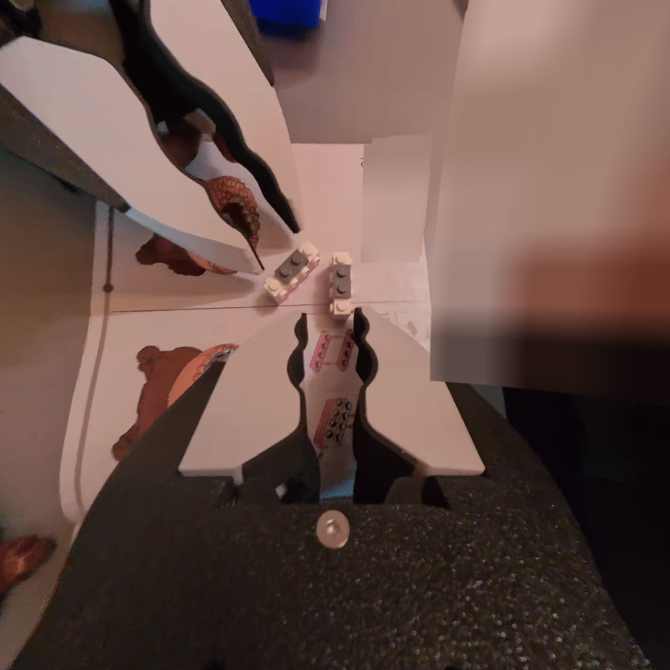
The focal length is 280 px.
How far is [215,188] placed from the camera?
156mm

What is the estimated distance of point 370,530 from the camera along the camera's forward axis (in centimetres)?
4.9

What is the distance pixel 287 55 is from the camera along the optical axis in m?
0.17

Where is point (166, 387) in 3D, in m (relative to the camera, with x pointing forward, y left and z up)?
(0.135, 0.081, -0.025)

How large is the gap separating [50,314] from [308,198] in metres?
0.14

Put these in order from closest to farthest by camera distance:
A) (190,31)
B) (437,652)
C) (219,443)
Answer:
(437,652), (219,443), (190,31)

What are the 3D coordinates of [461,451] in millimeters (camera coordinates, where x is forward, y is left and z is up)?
(66, -30, -28)

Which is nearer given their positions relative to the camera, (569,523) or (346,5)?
(569,523)

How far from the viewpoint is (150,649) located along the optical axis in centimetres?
3.8

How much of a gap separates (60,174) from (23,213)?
0.342ft

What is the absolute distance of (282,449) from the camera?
2.68 inches

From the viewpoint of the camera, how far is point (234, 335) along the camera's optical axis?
5.68 inches

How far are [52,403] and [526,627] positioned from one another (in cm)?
18.6

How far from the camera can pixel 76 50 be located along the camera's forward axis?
0.08 m

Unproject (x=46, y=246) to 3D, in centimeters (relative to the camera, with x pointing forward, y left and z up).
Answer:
(14.4, 14.8, 4.5)

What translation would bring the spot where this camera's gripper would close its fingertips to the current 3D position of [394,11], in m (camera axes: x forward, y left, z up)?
(0.044, -0.041, 0.205)

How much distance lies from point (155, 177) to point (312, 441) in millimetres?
121

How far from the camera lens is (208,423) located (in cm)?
7.3

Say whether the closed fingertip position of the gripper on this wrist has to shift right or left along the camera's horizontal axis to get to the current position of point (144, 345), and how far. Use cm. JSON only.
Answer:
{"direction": "left", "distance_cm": 9.3}

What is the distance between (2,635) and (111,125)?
0.669 feet

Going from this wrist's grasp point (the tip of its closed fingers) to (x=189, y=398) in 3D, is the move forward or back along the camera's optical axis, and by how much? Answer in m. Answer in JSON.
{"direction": "back", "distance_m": 0.064}

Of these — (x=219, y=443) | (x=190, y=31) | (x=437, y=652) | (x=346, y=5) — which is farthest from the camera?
(x=346, y=5)

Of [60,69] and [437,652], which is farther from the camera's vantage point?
[60,69]

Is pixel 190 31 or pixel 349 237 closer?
pixel 190 31

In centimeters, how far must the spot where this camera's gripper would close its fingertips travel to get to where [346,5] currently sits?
21.1

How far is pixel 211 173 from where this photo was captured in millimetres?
158
